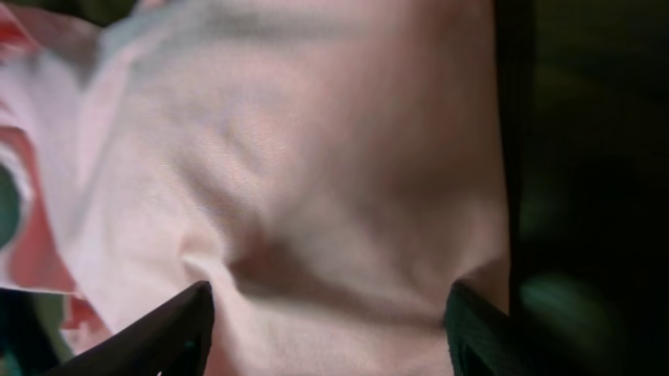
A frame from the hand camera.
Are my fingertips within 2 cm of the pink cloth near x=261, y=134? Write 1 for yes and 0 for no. 0
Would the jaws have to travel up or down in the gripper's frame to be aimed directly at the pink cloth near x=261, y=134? up
